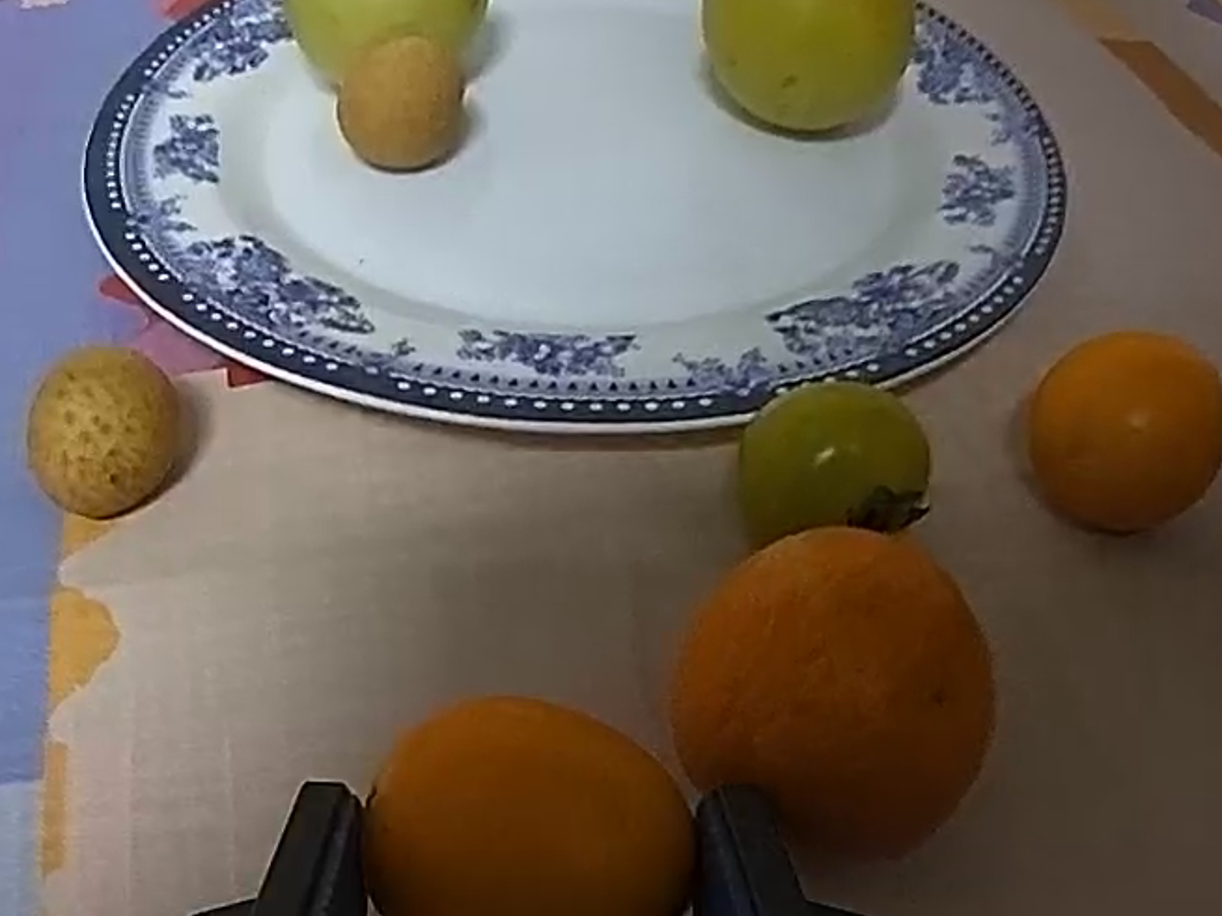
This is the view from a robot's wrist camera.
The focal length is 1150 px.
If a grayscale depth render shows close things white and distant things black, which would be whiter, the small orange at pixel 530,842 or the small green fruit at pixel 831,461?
The small orange

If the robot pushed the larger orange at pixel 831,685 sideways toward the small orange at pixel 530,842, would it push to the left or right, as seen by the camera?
Left

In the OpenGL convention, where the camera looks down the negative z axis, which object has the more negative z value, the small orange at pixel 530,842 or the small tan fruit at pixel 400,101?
The small tan fruit

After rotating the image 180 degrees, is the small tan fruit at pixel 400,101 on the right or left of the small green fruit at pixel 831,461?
Right

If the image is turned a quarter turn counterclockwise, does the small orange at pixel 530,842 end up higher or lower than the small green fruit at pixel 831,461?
Lower

